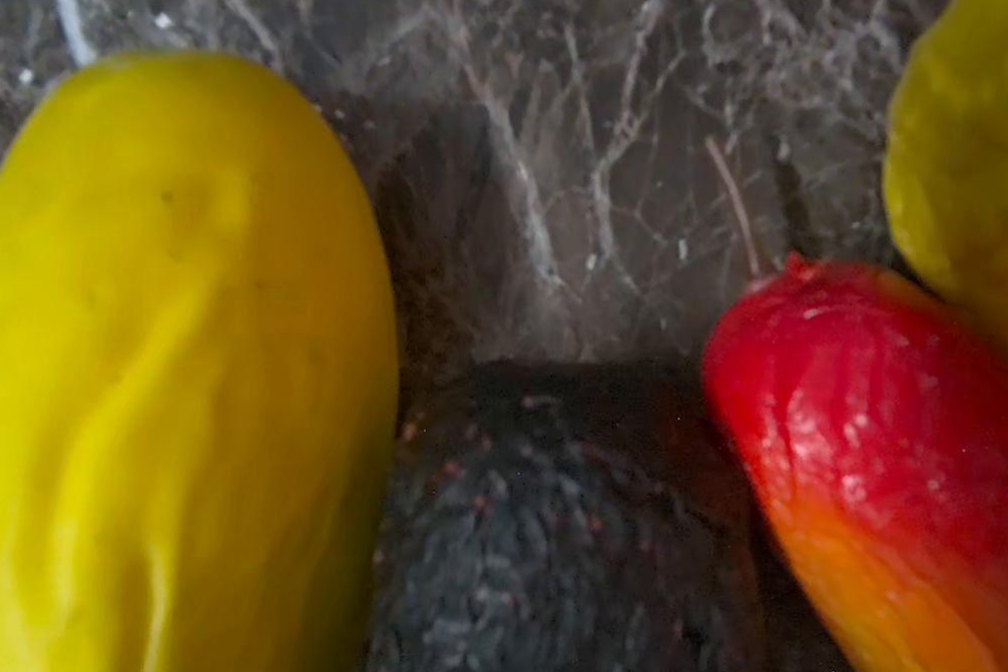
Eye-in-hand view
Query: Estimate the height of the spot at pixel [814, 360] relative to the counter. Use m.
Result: Measured up from the counter, the spot at pixel [814, 360] is at 0.026 metres.
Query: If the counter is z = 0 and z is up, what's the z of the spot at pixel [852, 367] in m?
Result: Relative to the counter, the height of the spot at pixel [852, 367] is 0.028 metres.
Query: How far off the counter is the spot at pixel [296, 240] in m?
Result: Measured up from the counter, the spot at pixel [296, 240] is at 0.030 metres.
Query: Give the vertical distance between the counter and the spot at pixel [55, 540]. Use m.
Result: Relative to the counter, the height of the spot at pixel [55, 540] is 0.045 metres.
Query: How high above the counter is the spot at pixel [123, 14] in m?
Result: The spot at pixel [123, 14] is 0.000 metres above the counter.
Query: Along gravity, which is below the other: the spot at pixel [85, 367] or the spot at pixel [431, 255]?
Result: The one that's lower is the spot at pixel [431, 255].
